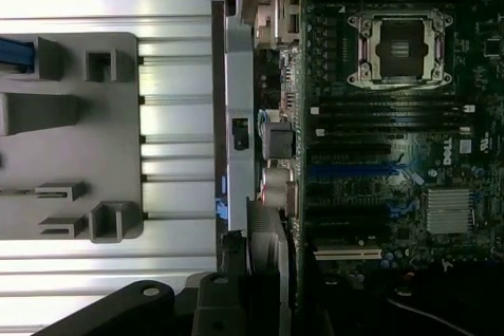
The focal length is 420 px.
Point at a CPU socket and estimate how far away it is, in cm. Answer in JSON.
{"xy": [400, 44], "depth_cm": 39.8}
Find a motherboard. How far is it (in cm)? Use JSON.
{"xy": [412, 77], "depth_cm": 40.1}
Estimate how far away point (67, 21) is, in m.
0.413
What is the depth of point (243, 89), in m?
0.253
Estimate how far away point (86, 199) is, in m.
0.423
